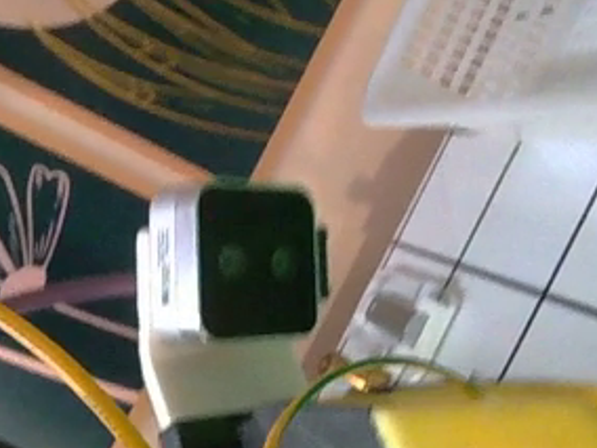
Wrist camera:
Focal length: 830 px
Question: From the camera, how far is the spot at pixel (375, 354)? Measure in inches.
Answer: about 23.4 in

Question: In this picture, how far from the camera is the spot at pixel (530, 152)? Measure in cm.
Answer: about 57.4 cm

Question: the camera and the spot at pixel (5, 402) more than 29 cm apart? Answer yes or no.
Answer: yes

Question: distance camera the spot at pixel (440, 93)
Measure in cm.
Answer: about 58.4 cm

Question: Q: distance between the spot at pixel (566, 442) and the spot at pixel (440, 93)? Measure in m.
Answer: about 0.452 m

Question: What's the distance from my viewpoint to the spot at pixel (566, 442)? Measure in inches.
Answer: about 6.0 in

